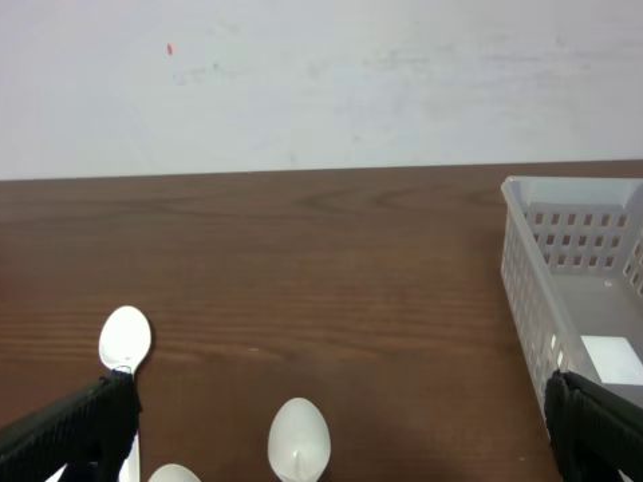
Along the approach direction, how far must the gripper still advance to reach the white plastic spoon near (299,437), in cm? 11.6
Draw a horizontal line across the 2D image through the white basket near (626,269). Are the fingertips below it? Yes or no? Yes
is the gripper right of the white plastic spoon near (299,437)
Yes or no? Yes
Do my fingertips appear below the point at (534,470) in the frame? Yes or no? No
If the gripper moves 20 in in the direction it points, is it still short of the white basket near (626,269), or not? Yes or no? No
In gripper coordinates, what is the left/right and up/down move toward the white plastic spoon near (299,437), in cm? left 2.2; down 15.3
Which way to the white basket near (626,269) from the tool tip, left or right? right
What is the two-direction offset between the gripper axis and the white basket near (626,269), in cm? right 24.9; down 11.3
